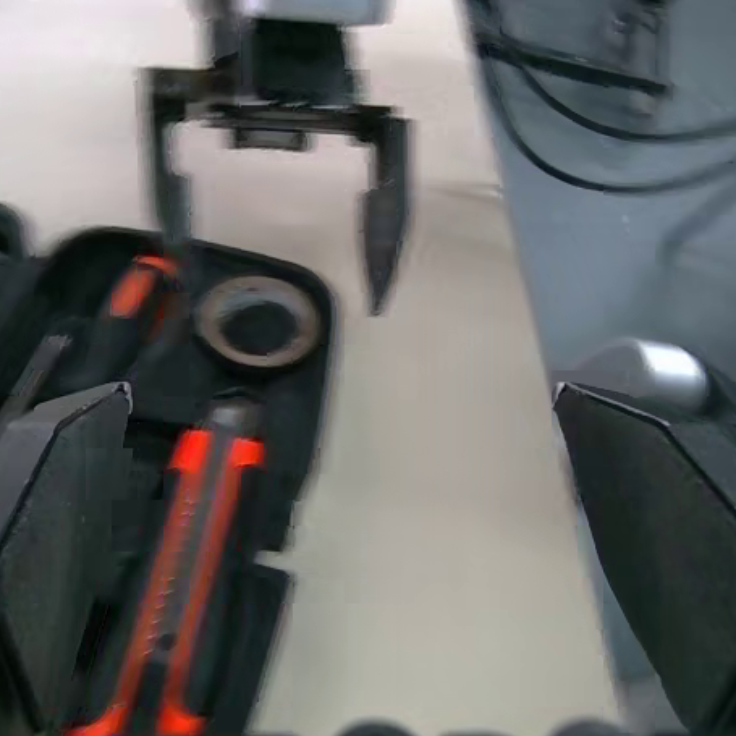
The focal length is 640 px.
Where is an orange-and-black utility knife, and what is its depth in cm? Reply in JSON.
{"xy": [212, 458], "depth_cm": 24.8}
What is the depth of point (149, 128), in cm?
25.6
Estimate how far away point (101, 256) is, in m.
0.31
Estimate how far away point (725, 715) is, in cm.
6.6
